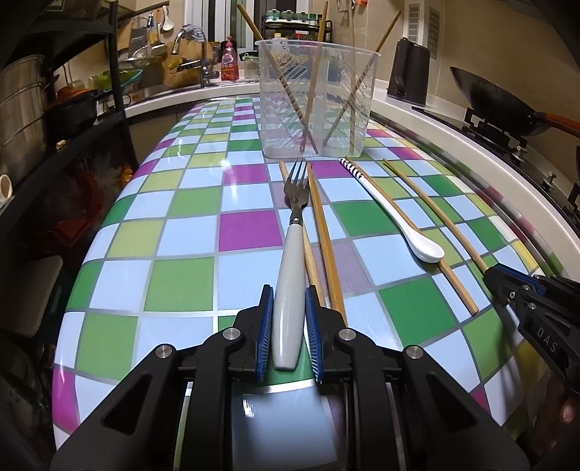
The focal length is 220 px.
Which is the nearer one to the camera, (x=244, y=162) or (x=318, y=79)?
(x=318, y=79)

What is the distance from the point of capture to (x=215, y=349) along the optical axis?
0.224 feet

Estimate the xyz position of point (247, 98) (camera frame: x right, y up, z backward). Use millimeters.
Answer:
(-138, 441, -610)

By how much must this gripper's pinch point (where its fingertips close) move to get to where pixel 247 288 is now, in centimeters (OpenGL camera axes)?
(-2.7, 0.1, -0.5)

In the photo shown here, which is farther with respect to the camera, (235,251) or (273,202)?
(273,202)

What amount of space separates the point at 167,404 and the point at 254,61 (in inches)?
56.44

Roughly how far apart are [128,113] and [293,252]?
91.2 cm

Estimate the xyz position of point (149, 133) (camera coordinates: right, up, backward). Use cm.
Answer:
(-56.0, 40.3, -68.3)

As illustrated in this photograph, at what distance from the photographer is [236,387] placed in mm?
90

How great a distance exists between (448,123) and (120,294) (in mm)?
649

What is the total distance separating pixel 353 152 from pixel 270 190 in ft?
0.482

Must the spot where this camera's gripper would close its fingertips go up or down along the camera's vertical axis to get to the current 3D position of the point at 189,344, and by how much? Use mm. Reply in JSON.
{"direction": "down", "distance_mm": 26}

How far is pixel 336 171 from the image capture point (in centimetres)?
25.4

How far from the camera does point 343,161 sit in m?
0.266

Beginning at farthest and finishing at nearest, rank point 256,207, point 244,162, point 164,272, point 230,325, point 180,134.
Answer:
point 180,134 > point 244,162 > point 256,207 > point 164,272 > point 230,325

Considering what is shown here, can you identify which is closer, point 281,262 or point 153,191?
point 281,262

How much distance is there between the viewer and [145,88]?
2.977 ft

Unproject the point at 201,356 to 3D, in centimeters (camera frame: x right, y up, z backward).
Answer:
(-3.1, -4.1, -6.3)

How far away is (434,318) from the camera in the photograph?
0.117 m

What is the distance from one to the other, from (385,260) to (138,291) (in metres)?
0.178

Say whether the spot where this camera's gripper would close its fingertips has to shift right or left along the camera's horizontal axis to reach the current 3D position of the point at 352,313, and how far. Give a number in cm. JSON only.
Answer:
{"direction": "right", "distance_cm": 3.7}

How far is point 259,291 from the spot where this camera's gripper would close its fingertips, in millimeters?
19

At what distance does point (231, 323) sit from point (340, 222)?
11.8cm

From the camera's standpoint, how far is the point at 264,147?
271mm

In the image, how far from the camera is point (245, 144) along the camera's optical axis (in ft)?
1.026

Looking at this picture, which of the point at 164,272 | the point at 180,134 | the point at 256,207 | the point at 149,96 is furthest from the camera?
the point at 149,96

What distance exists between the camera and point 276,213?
7.53 inches
